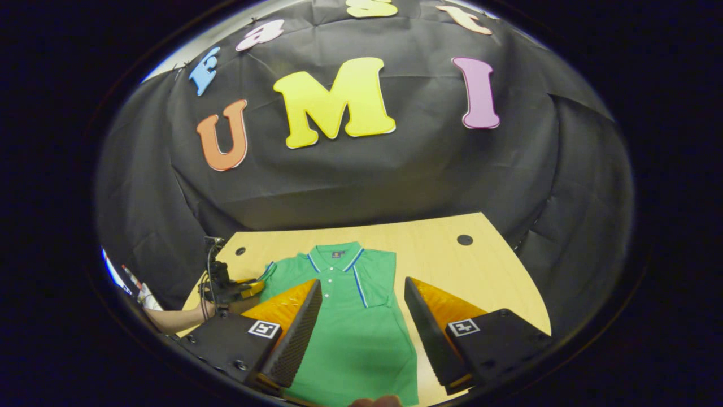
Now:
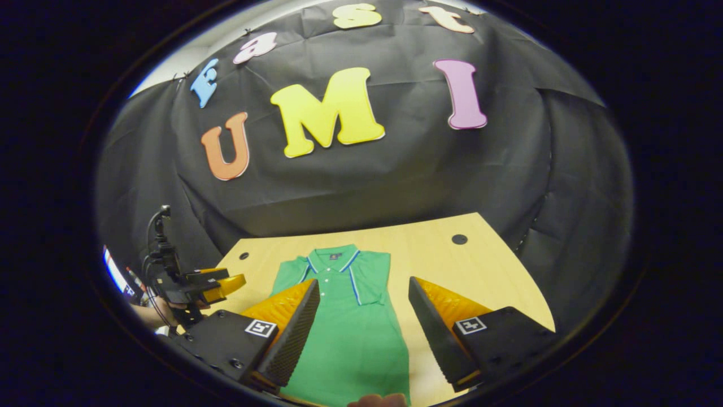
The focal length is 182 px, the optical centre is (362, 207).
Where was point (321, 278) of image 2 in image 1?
[323, 278]
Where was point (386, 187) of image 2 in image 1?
[392, 184]
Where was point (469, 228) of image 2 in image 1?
[474, 229]
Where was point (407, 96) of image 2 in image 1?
[421, 90]
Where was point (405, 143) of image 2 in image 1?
[416, 138]
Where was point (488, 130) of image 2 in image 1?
[499, 131]
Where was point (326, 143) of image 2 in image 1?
[332, 135]
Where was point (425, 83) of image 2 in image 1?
[440, 79]
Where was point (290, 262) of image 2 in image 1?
[290, 259]
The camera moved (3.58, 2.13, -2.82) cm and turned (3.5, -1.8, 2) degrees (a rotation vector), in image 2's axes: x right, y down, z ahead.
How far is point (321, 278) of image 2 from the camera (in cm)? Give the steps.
Same point in image 1: (323, 278)
Lens distortion: too large to triangulate
Depth by eye ~ 49.1 cm
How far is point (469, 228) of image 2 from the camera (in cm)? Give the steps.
Same point in image 1: (474, 229)
Lens distortion: too large to triangulate
Depth by eye ~ 57.6 cm
